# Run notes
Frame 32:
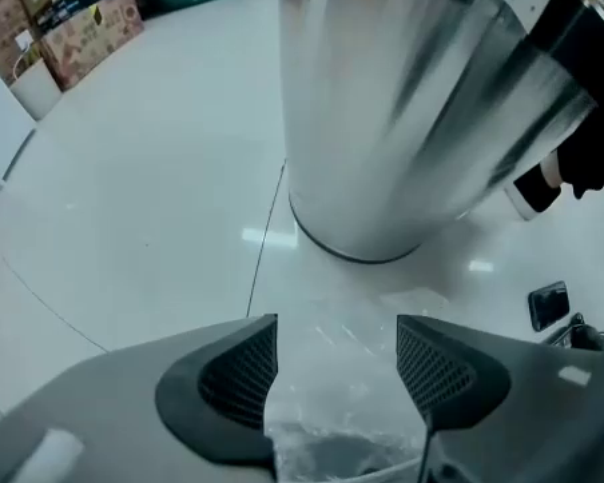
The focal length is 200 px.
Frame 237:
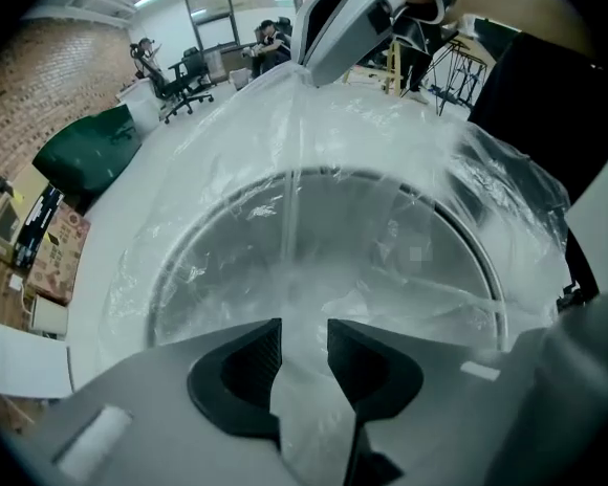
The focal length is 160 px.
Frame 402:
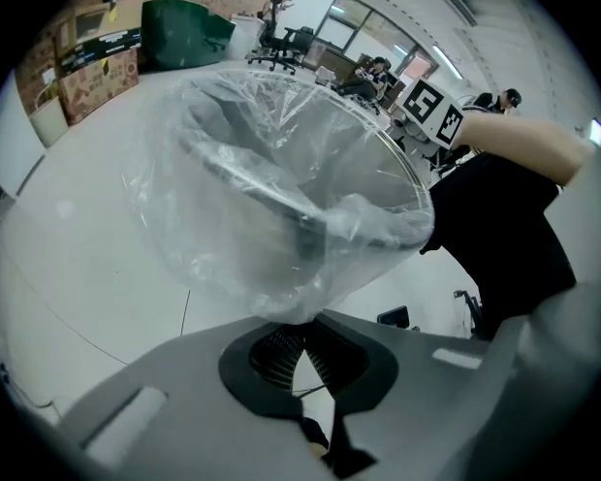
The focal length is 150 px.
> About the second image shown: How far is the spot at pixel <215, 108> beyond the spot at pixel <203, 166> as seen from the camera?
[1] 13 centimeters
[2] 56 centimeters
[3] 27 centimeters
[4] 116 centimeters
2
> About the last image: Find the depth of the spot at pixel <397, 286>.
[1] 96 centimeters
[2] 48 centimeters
2
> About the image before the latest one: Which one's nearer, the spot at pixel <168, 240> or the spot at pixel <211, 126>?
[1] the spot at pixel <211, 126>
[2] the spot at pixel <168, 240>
2
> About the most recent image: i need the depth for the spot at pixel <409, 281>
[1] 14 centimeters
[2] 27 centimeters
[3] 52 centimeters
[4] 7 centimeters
3
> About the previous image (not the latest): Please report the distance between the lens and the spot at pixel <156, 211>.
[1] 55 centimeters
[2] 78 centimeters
1
